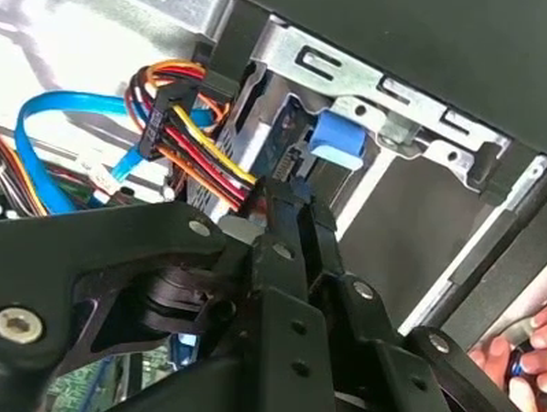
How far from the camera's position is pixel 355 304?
0.118 meters

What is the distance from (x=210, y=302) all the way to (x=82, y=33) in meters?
0.231

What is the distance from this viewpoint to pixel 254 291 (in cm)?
9.9

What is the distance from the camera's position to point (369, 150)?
0.180 metres

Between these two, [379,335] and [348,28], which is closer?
[379,335]

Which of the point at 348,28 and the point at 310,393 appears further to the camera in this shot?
the point at 348,28

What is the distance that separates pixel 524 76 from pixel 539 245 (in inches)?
2.33

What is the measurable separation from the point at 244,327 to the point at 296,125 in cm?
9.7

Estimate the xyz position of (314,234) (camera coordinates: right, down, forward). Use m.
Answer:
(0.011, 0.008, 0.144)

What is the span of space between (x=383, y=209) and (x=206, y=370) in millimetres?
213

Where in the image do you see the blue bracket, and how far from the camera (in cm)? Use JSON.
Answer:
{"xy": [337, 143], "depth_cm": 17.0}

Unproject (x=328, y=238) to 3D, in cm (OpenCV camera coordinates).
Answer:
(1.4, 0.9, 14.6)

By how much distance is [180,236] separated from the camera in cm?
10.4

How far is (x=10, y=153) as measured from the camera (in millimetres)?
248

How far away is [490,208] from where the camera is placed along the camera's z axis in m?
0.183

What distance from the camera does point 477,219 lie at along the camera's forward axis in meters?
0.187

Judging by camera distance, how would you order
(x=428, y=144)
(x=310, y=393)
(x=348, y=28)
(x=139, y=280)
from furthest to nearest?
(x=428, y=144) > (x=348, y=28) > (x=139, y=280) > (x=310, y=393)

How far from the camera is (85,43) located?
295 millimetres
